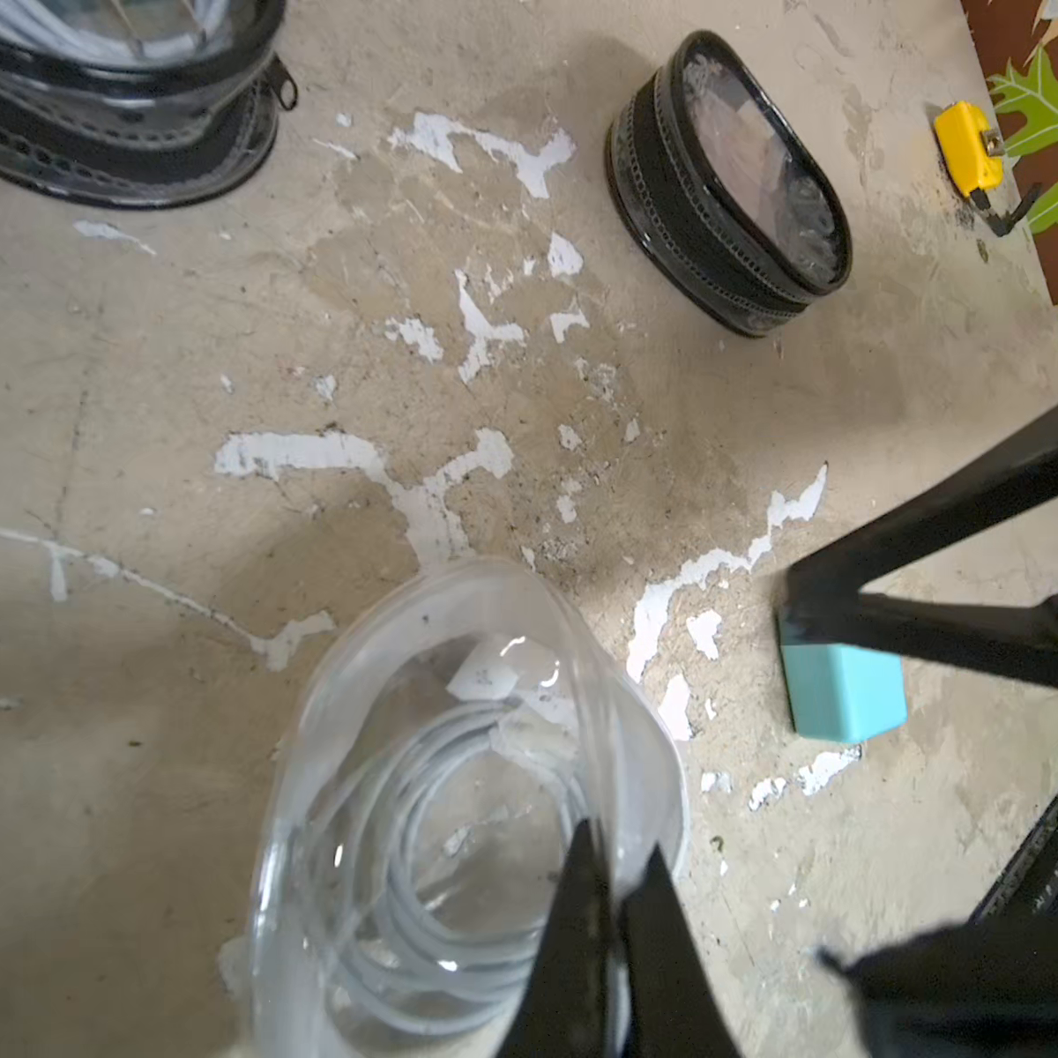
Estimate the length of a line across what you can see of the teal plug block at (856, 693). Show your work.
Real size ≈ 4.3 cm
Edge pixels: (787, 690), (905, 696)
Size in the image = sqrt((905 - 787)^2 + (696 - 690)^2) = 118 px
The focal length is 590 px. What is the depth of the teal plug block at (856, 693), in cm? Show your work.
Depth = focal length * real size / size in the image = 590 * 4.3 / 118 = 21.5 cm
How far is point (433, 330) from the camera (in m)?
0.166
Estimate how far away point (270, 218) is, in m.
0.146
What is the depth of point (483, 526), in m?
0.163
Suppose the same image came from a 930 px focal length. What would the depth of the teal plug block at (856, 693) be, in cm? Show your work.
Depth = focal length * real size / size in the image = 930 * 4.3 / 118 = 33.9 cm
